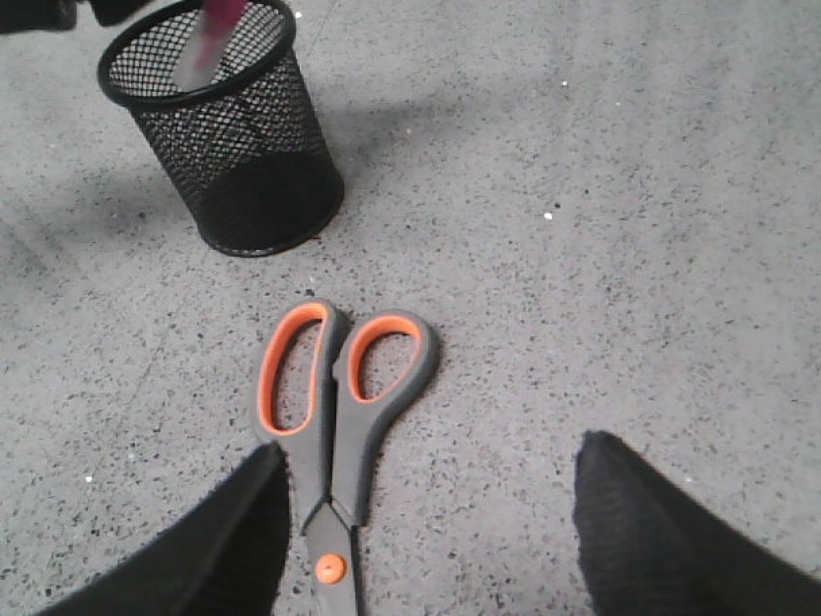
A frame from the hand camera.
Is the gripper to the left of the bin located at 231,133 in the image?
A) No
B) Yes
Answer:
A
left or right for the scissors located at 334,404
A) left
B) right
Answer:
A
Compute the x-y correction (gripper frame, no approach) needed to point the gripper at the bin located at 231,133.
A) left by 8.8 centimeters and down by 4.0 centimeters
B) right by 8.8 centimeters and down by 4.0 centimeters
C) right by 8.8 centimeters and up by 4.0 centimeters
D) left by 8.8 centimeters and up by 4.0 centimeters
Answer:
D
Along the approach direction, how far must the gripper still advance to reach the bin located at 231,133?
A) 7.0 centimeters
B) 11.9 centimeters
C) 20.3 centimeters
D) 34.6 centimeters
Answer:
C
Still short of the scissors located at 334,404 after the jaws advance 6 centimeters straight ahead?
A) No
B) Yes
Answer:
B
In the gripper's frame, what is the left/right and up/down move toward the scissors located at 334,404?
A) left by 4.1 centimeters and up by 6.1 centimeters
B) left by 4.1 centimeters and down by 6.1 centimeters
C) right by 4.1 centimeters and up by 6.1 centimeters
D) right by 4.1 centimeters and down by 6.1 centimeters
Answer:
B
